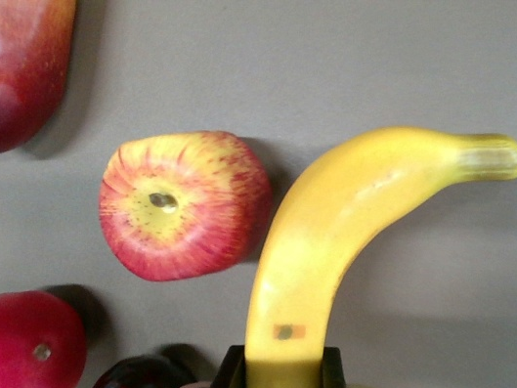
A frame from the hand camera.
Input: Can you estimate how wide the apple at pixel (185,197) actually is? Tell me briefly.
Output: Roughly 74 mm.
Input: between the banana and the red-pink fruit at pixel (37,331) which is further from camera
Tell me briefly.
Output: The red-pink fruit is farther.
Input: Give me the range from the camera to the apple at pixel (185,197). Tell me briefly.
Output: 149 mm.
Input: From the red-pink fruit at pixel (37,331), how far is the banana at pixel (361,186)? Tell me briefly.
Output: My estimate is 185 mm.
